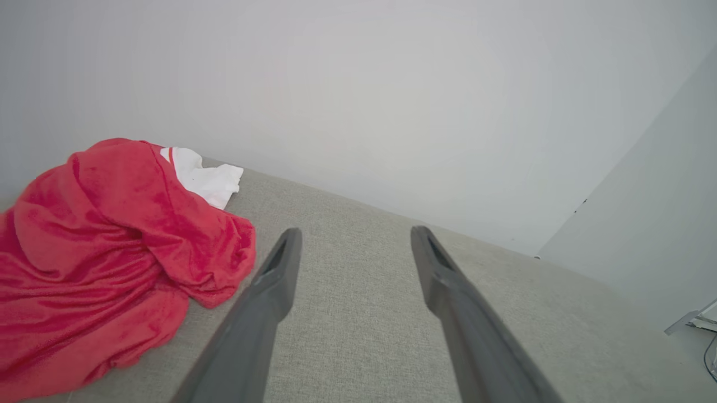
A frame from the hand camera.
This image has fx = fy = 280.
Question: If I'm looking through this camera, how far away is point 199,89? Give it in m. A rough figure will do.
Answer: 0.53m

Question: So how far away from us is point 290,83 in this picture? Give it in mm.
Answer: 535mm

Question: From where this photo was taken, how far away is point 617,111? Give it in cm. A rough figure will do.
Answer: 59cm

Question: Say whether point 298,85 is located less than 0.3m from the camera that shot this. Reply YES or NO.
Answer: NO

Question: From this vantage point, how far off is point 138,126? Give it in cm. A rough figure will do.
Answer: 57cm

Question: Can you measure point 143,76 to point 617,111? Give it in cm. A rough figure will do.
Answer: 100cm

